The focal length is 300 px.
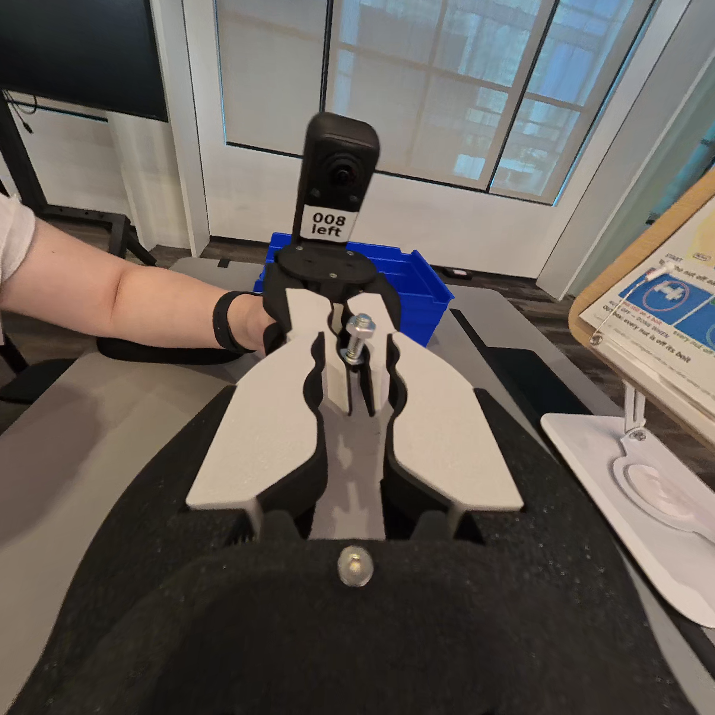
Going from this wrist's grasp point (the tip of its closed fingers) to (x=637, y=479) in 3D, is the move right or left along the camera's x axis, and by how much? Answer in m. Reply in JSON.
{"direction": "right", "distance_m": 0.317}

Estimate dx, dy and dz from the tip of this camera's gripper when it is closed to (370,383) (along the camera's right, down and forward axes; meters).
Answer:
(0.008, 0.023, 0.012)

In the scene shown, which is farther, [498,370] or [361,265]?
[498,370]

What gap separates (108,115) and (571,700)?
9.202 ft

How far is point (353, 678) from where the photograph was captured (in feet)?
0.125

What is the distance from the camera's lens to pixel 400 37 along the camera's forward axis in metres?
2.077

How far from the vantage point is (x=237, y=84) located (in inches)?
83.28

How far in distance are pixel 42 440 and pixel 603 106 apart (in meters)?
3.794

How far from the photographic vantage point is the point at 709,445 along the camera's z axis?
0.762 feet

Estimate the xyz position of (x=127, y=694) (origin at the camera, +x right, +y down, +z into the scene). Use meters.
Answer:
(-0.028, 0.041, 0.037)

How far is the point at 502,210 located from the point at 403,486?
3369 mm

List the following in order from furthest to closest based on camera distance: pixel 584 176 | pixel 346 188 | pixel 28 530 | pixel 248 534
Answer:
pixel 584 176, pixel 28 530, pixel 346 188, pixel 248 534

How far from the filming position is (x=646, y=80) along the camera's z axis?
231.4 centimetres

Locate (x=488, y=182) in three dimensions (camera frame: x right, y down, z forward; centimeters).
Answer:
(118.3, -158.3, 271.0)

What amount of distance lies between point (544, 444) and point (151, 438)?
44.7cm

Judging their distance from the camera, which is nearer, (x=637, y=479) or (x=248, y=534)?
(x=248, y=534)

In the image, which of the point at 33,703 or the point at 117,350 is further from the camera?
the point at 117,350

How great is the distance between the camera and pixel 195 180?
226.5 centimetres

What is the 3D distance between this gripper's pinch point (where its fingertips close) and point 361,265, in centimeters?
10.2

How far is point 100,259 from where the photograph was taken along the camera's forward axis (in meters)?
0.336

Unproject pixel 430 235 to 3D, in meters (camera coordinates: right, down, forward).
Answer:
(0.696, -1.169, 2.867)

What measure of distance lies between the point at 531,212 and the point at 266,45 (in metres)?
2.526

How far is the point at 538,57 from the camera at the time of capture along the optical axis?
2.230 meters

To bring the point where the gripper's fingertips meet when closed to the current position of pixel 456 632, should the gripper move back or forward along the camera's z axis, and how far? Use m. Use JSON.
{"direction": "back", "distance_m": 0.101}

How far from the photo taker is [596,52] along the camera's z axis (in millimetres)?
2254

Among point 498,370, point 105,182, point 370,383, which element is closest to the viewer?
point 370,383

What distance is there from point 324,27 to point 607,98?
2250 millimetres
